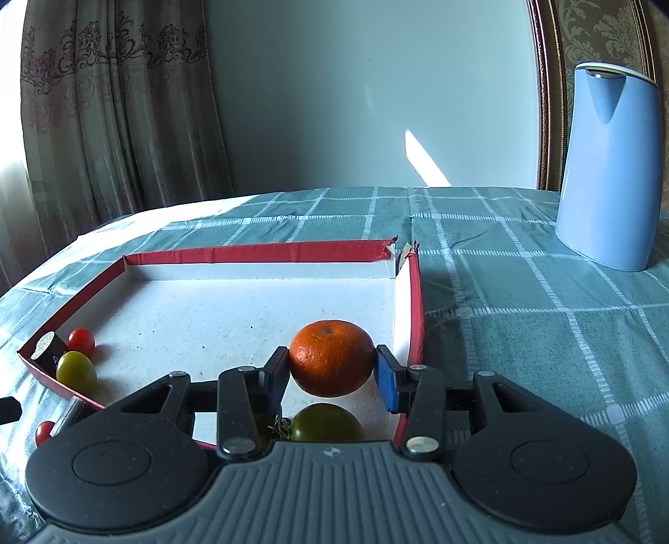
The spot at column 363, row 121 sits 93.1 centimeters from the camera.
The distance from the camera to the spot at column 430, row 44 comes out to 70.5 centimeters.
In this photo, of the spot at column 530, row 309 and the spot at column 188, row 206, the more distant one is the spot at column 188, row 206.
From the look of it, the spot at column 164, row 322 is 24.3 centimeters from the camera.
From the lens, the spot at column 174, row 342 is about 22.1 centimeters away.
